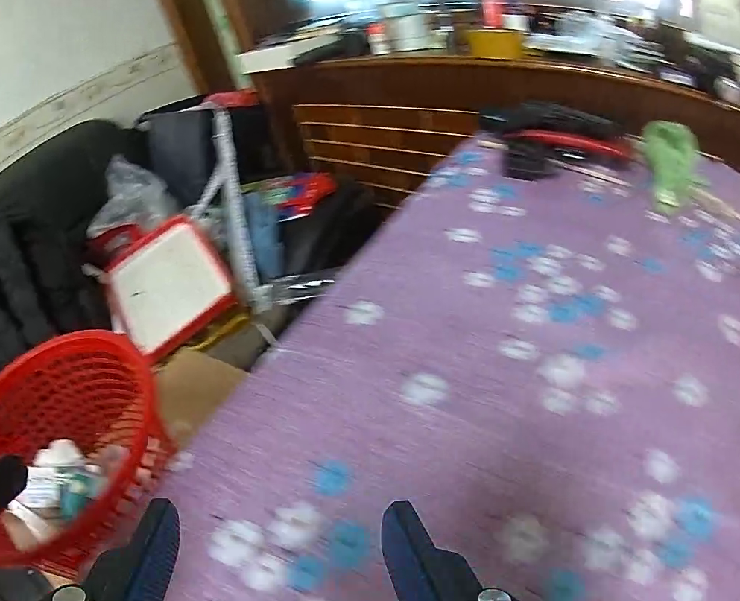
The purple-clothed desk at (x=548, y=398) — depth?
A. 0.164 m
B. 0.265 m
B
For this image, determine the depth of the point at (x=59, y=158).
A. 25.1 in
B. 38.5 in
B
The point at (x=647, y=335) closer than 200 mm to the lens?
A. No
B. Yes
A
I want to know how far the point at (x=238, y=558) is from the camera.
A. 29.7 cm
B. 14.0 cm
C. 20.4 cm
C
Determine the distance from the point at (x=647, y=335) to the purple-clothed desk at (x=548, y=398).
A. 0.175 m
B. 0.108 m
B
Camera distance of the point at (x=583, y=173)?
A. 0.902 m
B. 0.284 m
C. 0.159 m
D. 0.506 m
D
